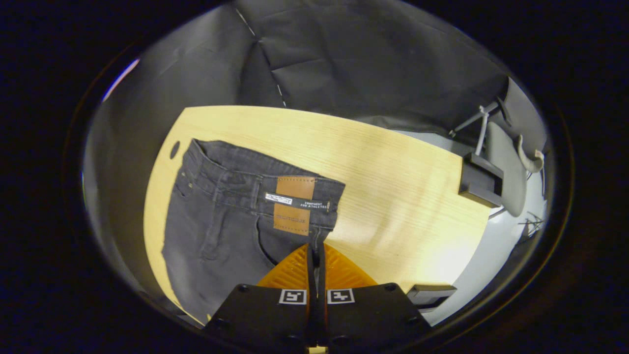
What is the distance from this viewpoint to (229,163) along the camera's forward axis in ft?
0.64

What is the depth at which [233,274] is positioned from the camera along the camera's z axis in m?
0.15

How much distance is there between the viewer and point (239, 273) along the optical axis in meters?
0.15

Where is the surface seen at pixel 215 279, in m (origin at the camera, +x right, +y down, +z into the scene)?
(-0.146, 0.164, 0.152)

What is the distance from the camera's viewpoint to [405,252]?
0.13m

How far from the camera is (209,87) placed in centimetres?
38.4

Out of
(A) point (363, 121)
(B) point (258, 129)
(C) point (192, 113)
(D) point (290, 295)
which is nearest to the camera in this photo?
(D) point (290, 295)

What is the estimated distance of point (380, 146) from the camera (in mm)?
163

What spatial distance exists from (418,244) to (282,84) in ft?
2.76

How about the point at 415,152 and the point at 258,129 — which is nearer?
the point at 415,152

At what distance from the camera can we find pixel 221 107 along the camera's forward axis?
27.5 centimetres

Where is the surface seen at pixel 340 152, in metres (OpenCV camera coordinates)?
(0.029, -0.036, 0.172)

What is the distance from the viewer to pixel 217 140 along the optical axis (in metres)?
0.21

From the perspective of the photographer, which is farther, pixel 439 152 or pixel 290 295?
pixel 439 152

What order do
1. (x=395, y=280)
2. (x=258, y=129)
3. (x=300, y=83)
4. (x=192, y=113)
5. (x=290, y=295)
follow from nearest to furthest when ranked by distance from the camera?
(x=290, y=295) < (x=395, y=280) < (x=258, y=129) < (x=192, y=113) < (x=300, y=83)

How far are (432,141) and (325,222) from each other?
1319 mm

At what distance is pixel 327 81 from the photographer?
62.2 cm

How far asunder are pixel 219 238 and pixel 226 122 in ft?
0.76

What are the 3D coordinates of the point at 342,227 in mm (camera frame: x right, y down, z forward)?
(27, 53, 149)

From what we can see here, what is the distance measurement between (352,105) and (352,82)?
0.587 feet

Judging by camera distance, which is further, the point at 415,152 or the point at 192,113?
the point at 192,113

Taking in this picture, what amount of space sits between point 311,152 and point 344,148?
3.9cm

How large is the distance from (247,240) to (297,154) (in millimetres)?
130
